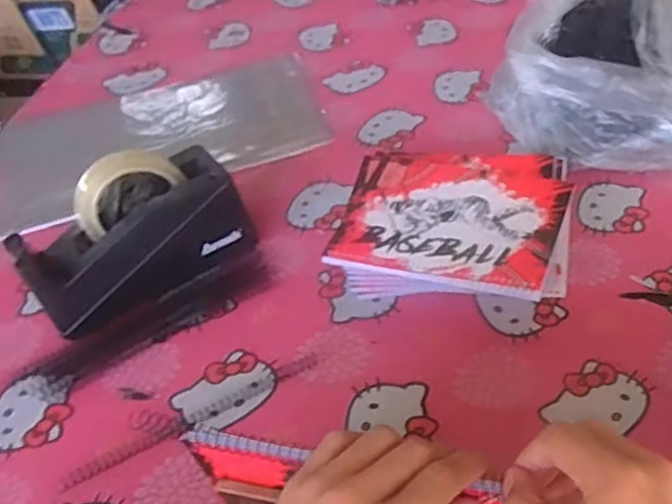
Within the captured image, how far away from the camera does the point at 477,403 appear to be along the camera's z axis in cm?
55.0

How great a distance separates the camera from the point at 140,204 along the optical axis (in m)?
0.692

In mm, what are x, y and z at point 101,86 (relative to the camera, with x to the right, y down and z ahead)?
(-317, -231, 1076)

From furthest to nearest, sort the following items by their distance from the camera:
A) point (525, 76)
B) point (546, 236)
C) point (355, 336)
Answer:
point (525, 76)
point (355, 336)
point (546, 236)

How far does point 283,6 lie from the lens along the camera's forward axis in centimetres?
119.3

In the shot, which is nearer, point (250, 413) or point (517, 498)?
point (517, 498)

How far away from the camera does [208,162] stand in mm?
724

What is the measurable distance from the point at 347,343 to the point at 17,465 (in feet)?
0.947

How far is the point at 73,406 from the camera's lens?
65.3 cm

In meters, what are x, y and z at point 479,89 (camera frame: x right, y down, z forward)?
(0.200, -0.220, 0.905)

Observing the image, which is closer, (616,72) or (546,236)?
(546,236)

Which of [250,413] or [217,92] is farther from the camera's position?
[217,92]

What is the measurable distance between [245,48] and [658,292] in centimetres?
77.1

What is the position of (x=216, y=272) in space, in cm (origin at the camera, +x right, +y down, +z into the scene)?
(-11.3, 2.3, 72.6)

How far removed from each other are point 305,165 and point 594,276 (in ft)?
1.261

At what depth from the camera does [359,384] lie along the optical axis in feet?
1.948

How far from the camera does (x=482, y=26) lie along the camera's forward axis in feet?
3.338

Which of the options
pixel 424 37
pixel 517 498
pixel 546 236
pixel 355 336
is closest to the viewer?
pixel 517 498

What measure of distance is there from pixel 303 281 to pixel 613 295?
311mm

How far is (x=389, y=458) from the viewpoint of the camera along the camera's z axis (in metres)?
0.329

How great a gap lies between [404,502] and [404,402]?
0.866 feet

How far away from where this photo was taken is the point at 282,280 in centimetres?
70.8

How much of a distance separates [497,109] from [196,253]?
380 mm
